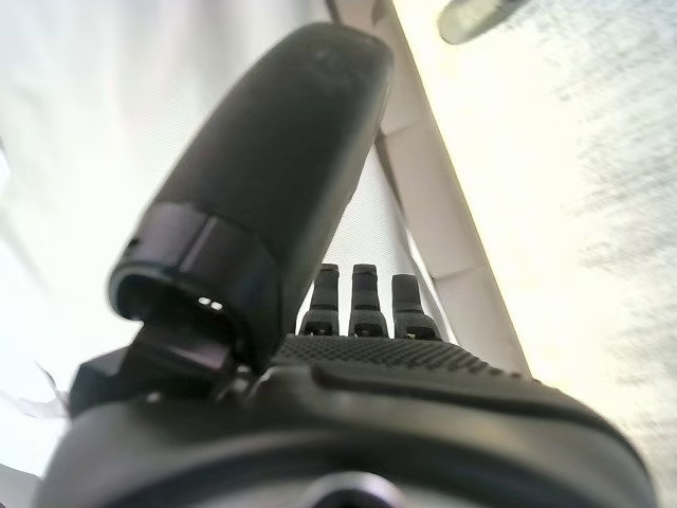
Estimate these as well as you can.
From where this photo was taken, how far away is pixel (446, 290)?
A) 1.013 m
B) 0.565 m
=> B) 0.565 m
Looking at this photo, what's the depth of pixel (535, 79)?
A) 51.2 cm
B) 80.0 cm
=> A) 51.2 cm
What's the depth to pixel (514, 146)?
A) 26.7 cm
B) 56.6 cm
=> B) 56.6 cm
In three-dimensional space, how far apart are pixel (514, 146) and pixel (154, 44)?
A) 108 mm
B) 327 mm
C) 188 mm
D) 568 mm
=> D) 568 mm
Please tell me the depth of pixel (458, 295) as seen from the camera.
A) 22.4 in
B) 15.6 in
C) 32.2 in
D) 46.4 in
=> A) 22.4 in
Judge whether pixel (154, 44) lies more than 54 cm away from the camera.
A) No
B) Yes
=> A) No
